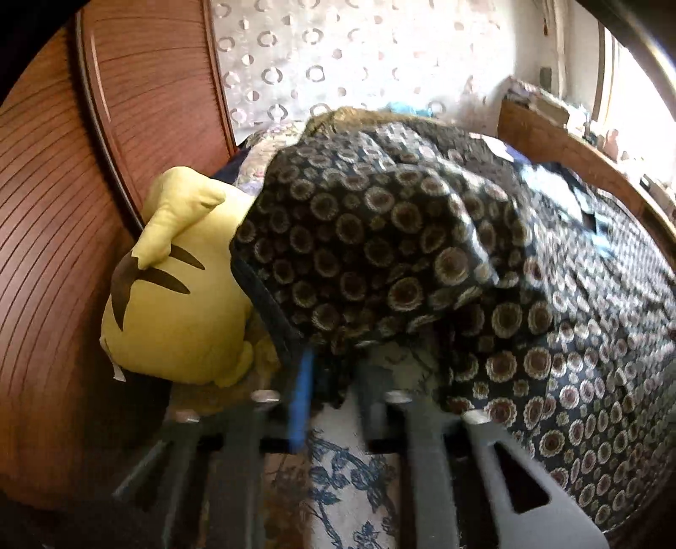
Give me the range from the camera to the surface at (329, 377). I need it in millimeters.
Somewhere near 112 millimetres.

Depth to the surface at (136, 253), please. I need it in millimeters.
It's about 263 millimetres away.

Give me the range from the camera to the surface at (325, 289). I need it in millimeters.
135 millimetres from the camera.

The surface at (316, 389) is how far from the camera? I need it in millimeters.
Depth: 108 millimetres.

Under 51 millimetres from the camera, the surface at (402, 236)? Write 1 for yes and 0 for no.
0

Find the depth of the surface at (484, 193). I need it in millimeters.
The depth is 118 millimetres.

